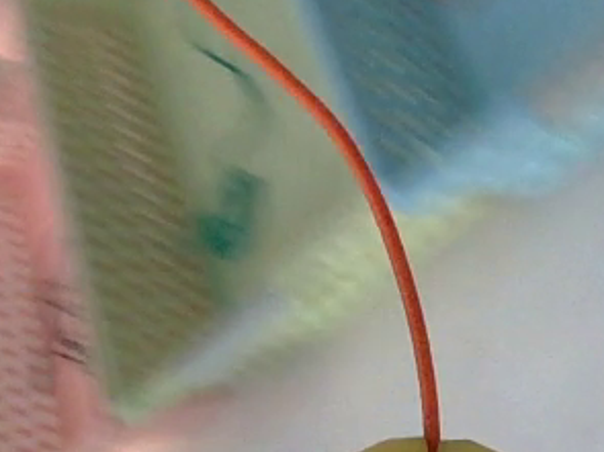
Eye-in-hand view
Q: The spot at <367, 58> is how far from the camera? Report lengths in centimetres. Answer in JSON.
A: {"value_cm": 29.6}
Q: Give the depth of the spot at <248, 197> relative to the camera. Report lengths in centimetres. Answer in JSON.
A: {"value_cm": 46.3}
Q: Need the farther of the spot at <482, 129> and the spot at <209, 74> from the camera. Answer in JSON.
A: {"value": "spot at <209, 74>"}
